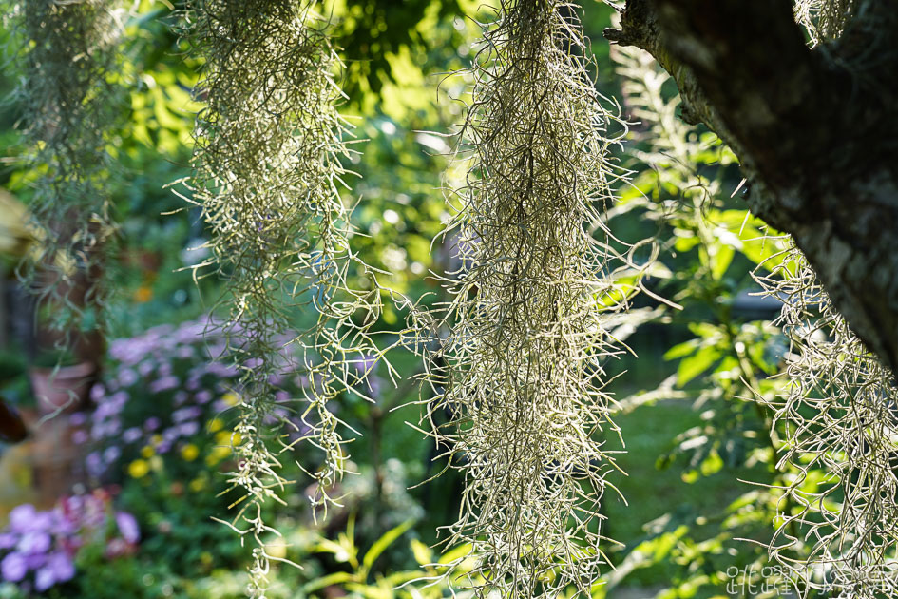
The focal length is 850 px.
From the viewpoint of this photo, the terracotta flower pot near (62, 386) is 2.64 m away.
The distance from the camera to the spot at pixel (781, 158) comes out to 0.93 m.
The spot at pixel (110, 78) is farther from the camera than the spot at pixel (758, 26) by 0.50 m.
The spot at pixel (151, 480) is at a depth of 2.33 m.
